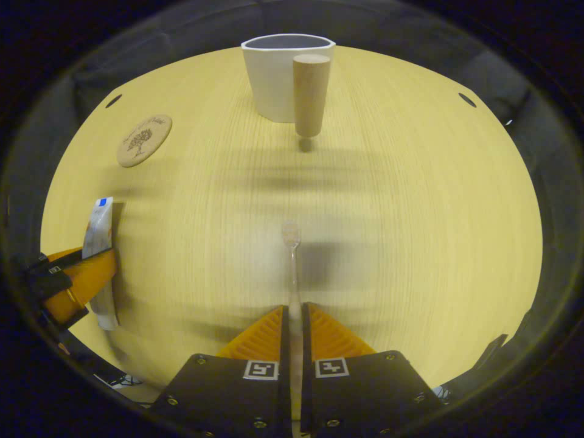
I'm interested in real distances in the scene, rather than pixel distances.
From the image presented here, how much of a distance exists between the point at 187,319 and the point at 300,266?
120 mm

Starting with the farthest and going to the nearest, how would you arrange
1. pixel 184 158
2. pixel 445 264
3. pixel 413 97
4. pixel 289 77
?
pixel 413 97
pixel 184 158
pixel 445 264
pixel 289 77

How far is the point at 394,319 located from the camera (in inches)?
5.40

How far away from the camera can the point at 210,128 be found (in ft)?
0.611

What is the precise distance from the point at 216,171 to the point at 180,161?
2.00 inches

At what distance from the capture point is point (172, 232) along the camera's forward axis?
158 mm

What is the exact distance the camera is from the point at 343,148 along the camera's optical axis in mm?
178

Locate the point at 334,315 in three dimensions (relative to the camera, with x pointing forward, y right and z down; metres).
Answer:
(0.141, 0.035, 0.090)

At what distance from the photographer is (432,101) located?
0.689ft

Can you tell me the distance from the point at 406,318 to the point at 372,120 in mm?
243

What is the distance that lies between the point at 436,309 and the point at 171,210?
0.287m

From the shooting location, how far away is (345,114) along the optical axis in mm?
191

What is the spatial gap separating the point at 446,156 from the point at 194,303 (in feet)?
1.105

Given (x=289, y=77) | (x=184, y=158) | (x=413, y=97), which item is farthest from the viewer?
(x=413, y=97)

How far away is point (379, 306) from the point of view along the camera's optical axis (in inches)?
5.56

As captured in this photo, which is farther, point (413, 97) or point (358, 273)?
point (413, 97)

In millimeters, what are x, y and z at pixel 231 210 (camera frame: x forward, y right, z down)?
(163, -52, -8)

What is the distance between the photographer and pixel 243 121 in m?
0.188

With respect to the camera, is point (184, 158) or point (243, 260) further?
point (184, 158)

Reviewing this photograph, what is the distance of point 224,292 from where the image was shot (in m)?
0.146

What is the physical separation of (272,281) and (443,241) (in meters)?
0.172

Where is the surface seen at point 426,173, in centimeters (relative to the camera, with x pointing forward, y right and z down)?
(17.2, 14.8, -5.9)

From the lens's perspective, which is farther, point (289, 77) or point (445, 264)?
point (445, 264)
